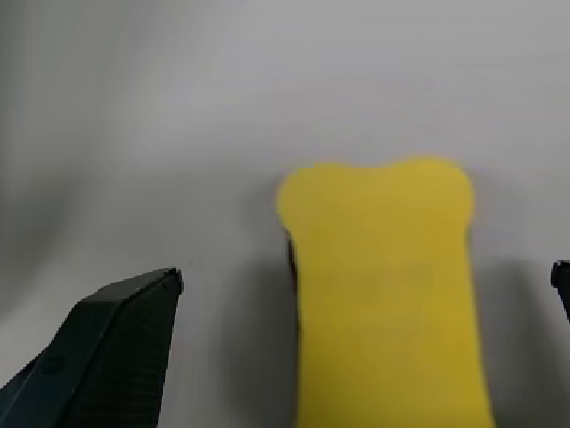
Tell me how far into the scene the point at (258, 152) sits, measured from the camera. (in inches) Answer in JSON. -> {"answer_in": 5.2}
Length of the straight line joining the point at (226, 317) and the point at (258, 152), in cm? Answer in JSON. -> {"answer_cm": 3.9}
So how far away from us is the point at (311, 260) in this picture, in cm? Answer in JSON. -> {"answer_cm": 10.3}
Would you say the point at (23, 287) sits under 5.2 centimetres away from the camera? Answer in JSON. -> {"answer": false}
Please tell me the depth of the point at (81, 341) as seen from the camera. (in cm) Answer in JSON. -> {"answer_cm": 7.0}
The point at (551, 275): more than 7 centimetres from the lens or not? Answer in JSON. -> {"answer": true}
